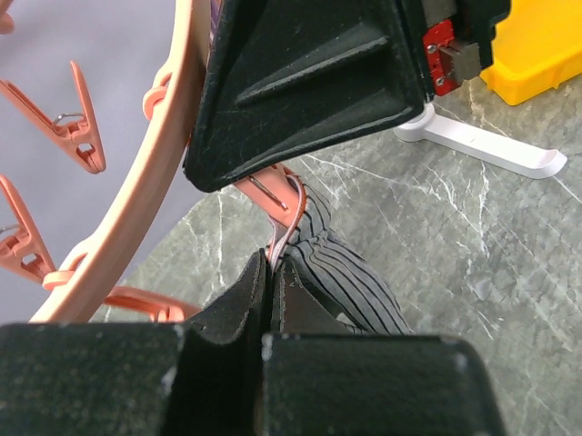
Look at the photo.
### Estimate the distance from the camera to pixel [468, 110]. Measure in cm.
48.4

### Estimate the distance from the camera to pixel [555, 312]. Measure in cm.
34.6

### Estimate the distance from the camera to pixel [511, 135]. Measure in cm.
44.4

